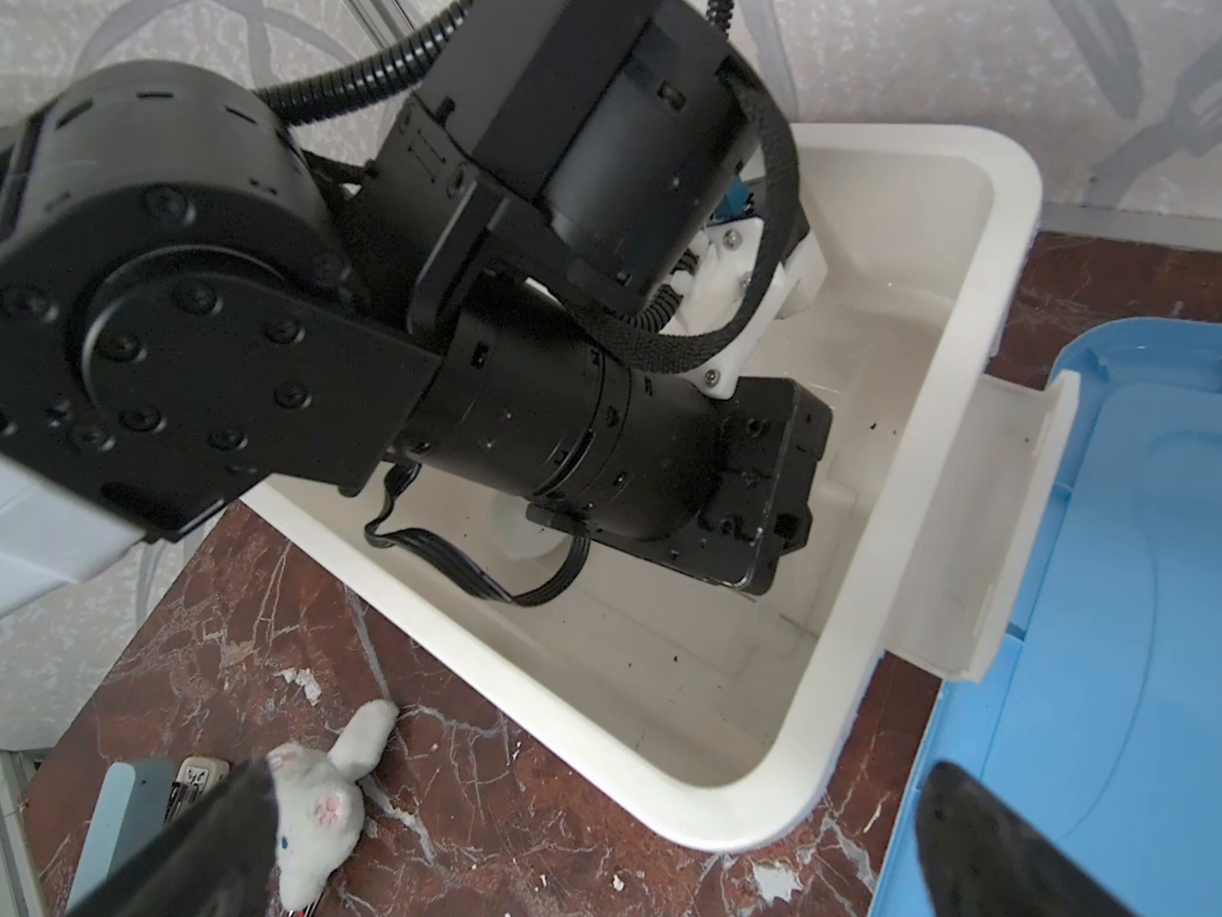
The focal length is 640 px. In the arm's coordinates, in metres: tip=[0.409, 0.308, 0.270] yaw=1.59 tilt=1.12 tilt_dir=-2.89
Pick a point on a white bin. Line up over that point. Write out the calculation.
White bin: pixel (682, 686)
Going straight down, the gripper lands at: (732, 829)
Gap right in the image ≈ -0.061 m
Gap up in the image ≈ 0.075 m
Image right, in the arm's axes = (cos(yaw), sin(yaw)) = (cos(1.59), sin(1.59)) = (-0.019, 1.000)
Image up, in the arm's axes = (-sin(yaw), cos(yaw)) = (-1.000, -0.019)
Move = gap right × image right + gap up × image up = -0.061 × (-0.019, 1.000) + 0.075 × (-1.000, -0.019) = (-0.074, -0.062) m
Goal = tip + move = (0.409, 0.308) + (-0.074, -0.062) = (0.335, 0.246) m
Length of the move = √((-0.074)² + (-0.062)²) = 0.097 m
Lined up already (within 0.02 m)? 0.097 ≥ 0.02, so no
